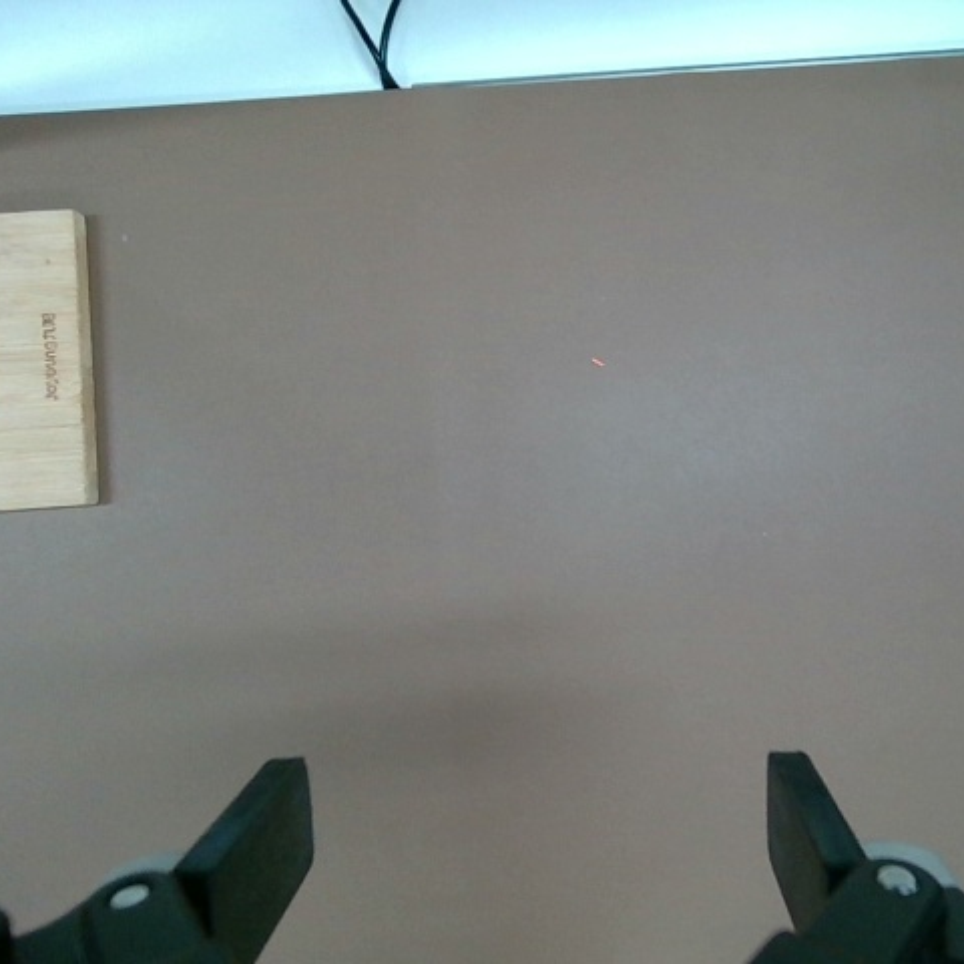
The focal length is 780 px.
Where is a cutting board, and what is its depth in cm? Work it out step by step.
Position in the image: (17, 312)
Edges: (7, 213), (21, 508)
Size in pixels = sqrt((21 - 7)^2 + (508 - 213)^2) = 295 px
Actual size ≈ 23.5 cm
Depth = focal length * actual size / size in pixels = 780 * 23.5 / 295 = 62.1 cm
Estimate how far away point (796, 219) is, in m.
0.640
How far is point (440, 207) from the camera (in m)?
0.638
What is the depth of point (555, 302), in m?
0.636
